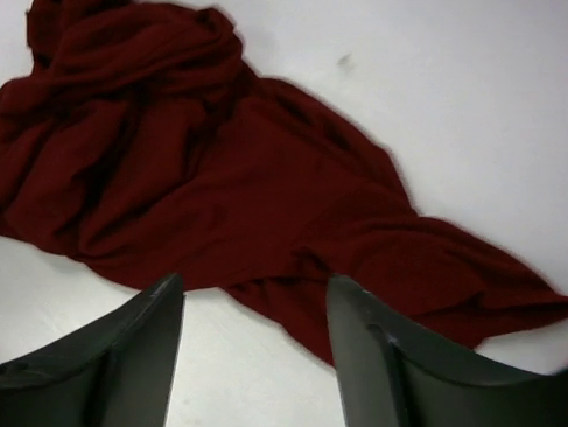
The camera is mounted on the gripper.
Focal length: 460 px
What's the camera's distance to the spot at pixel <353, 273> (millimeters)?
330 mm

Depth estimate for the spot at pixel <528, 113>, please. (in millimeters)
382 mm

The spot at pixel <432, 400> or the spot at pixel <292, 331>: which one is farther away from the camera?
The spot at pixel <292, 331>

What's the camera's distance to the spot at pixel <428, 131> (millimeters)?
383 mm

